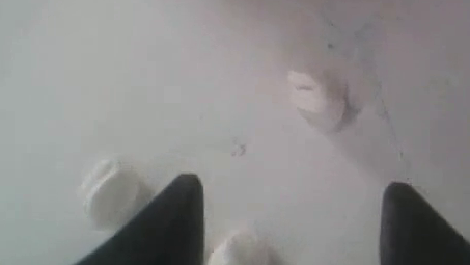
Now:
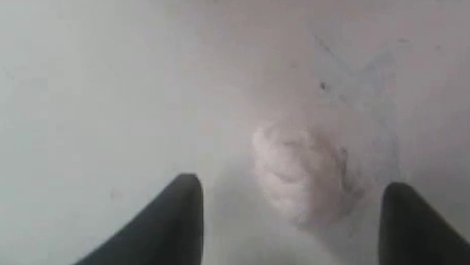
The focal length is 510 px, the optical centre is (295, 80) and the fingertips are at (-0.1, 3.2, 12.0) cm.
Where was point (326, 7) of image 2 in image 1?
[330, 0]
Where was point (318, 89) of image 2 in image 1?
[326, 48]
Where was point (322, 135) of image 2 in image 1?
[330, 74]
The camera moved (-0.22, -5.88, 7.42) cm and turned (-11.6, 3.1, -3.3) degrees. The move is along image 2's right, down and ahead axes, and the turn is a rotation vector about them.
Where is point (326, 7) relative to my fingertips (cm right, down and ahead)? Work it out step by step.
Match in image 1: (330, 0)
Lens distortion: small
Corrected for the turn = (330, 0) rotated by (11.6, -3.1, 3.3) degrees = (311, -109)
Parallax in y = -109 − 7 = -116 px
Pixels from centre = -109 − 80 = -189 px
Depth = (focal length × move down − pixels from centre × move ahead) ÷ parallax = (510 × (-5.88) − (-189) × 7.42) ÷ (-116) = (-2998.8 − (-1402.38)) ÷ (-116) = -1596.42 ÷ (-116) = 13.8 cm
Right of the camera = (x − centre x) × depth ÷ focal length = (326 − 295) × 13.8 ÷ 510 = 0.8 cm
Down from the camera = (y − centre y) × depth ÷ focal length = (7 − 80) × 13.8 ÷ 510 = -2.0 cm
From the fingertips = (right, down, depth) − fingertips = (0.8, -2.0, 13.8) − (-0.1, 3.2, 12.0) = (0.9, -5.2, 1.8) cm
Between the fingers? no
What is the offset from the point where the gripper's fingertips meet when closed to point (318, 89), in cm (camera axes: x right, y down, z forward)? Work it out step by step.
Match in image 1: (326, 48)
Lens distortion: small
Corrected for the turn = (326, 48) rotated by (11.6, -3.1, 3.3) degrees = (304, -57)
Parallax in y = -57 − 89 = -146 px
Pixels from centre = -57 − 80 = -137 px
Depth = (focal length × move down − pixels from centre × move ahead) ÷ parallax = (510 × (-5.88) − (-137) × 7.42) ÷ (-146) = (-2998.8 − (-1016.54)) ÷ (-146) = -1982.26 ÷ (-146) = 13.6 cm
Right of the camera = (x − centre x) × depth ÷ focal length = (318 − 295) × 13.6 ÷ 510 = 0.6 cm
Down from the camera = (y − centre y) × depth ÷ focal length = (89 − 80) × 13.6 ÷ 510 = 0.2 cm
From the fingertips = (right, down, depth) − fingertips = (0.6, 0.2, 13.6) − (-0.1, 3.2, 12.0) = (0.7, -3.0, 1.6) cm
Between the fingers? no
